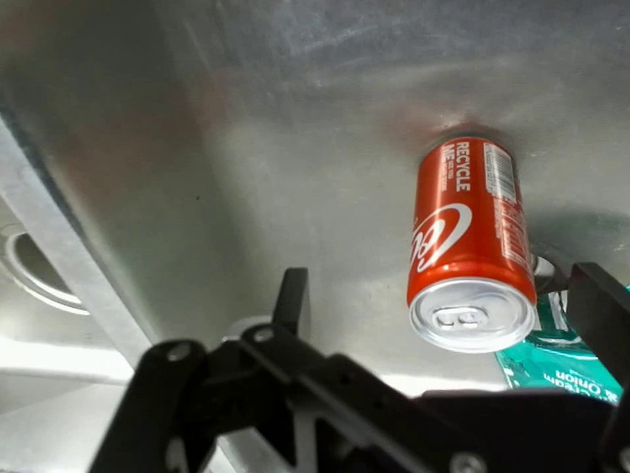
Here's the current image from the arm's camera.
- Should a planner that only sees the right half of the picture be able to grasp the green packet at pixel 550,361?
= yes
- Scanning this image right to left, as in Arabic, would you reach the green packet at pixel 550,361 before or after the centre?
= before
